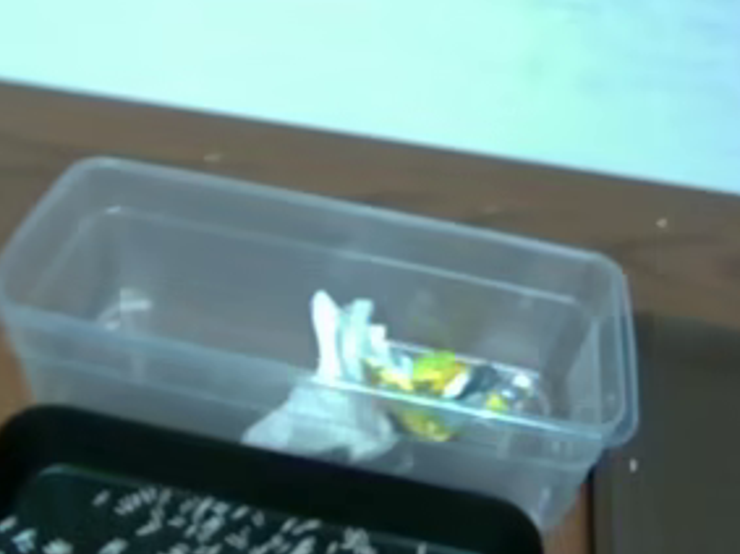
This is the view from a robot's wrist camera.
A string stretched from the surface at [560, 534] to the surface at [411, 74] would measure 379mm.
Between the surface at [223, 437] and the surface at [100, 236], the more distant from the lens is the surface at [100, 236].
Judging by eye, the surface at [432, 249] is 485mm from the camera.
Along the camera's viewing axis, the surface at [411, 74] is 676mm out.
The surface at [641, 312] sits 592mm from the camera.
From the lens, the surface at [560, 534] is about 452mm away.
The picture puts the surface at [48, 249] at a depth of 462mm.
